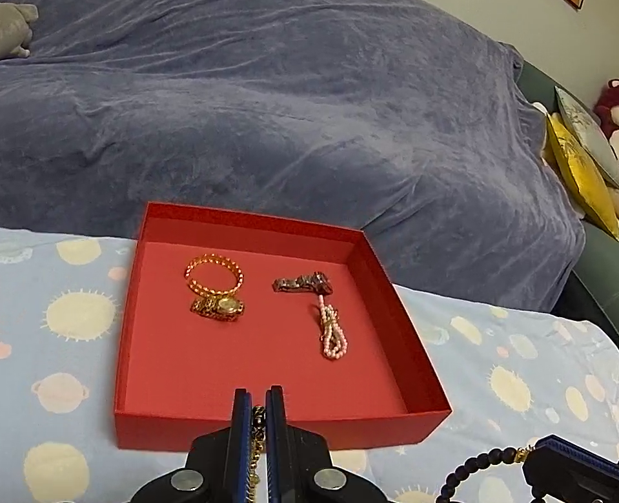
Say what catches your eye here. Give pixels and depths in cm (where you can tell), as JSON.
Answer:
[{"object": "dark bead bracelet", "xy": [479, 473]}, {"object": "gold bangle", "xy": [213, 273]}, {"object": "dark watch", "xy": [302, 283], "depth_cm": 40.4}, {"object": "blue-covered sofa", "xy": [228, 95], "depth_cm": 89.2}, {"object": "gold watch", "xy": [218, 307], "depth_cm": 33.8}, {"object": "pink bead string", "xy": [332, 331]}]

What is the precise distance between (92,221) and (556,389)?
884 mm

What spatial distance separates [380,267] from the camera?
41.1cm

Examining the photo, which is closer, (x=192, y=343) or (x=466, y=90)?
(x=192, y=343)

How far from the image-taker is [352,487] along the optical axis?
7.2 centimetres

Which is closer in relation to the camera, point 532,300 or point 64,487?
point 64,487

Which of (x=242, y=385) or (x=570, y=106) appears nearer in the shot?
(x=242, y=385)

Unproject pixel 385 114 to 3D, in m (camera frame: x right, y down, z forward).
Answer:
(0.231, -0.408, 1.129)

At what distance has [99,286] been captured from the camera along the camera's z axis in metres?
0.329

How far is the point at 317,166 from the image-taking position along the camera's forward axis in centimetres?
83.2

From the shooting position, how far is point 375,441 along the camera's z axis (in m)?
0.277

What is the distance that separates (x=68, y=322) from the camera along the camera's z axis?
283mm

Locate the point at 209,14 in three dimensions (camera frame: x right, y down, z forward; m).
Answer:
(-0.262, -0.696, 0.988)

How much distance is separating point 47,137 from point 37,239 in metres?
0.460

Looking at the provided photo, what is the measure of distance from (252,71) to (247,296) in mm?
859

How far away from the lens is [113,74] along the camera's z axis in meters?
0.868

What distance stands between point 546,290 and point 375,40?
953 mm

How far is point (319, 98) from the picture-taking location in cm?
107.7
